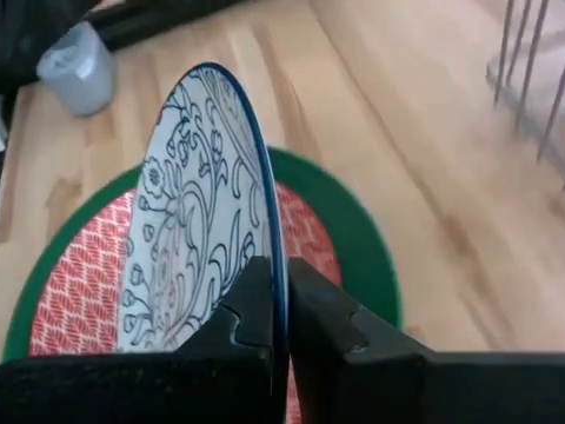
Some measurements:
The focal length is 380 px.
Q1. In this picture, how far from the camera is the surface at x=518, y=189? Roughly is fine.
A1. 27 cm

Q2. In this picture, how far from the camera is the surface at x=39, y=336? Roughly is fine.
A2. 24 cm

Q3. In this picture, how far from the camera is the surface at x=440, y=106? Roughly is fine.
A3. 33 cm

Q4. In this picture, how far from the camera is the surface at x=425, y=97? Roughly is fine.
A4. 33 cm

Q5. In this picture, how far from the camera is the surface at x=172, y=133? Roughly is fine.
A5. 17 cm

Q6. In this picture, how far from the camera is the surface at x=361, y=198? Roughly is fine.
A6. 30 cm

